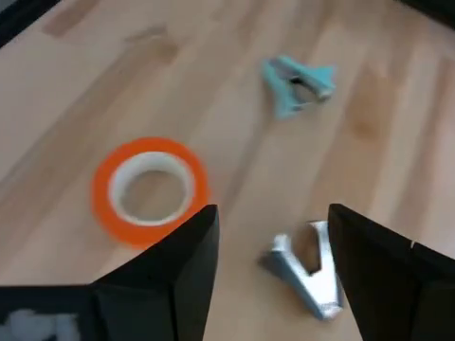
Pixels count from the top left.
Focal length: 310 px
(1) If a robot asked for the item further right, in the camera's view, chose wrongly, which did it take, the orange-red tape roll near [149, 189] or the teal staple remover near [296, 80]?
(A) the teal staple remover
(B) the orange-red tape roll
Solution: B
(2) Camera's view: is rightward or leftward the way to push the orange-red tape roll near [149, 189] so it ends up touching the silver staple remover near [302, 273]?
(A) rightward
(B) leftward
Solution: A
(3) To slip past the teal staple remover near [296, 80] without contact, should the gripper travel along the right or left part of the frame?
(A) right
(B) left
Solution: B
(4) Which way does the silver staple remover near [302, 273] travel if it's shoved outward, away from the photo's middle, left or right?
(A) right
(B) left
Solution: A
